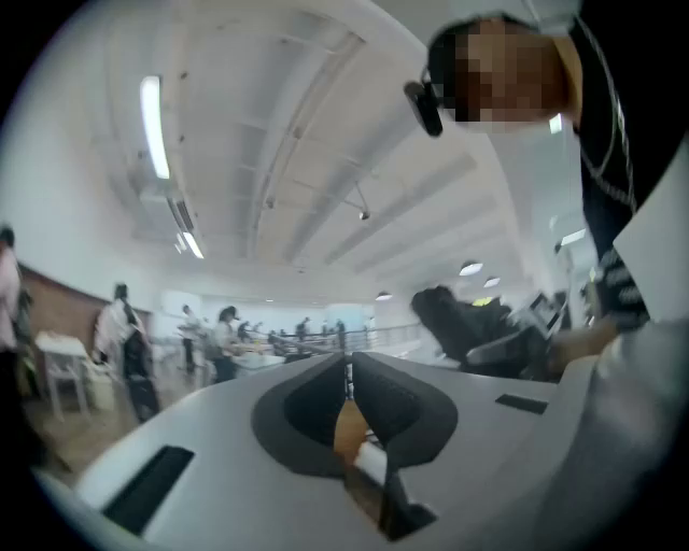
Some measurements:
Tell me if pixel column 285, row 136 is farther away than pixel column 369, row 221.
no
distance camera pixel column 304, row 167
Use meters. Just the number.
2.14
When you look at this picture and think about how far things are from the camera, which would you say is nearer, pixel column 318, row 240 or pixel column 332, row 168?
pixel column 332, row 168
Tell me the distance between the camera and pixel column 280, row 194. Use meters. Just the number.
2.56
How far back from the lens is pixel column 430, row 168 in meters? Just the number.
2.24
Tell me how far it is between pixel column 318, row 240 and pixel column 369, row 221. Use meters. Just the number.
1.54
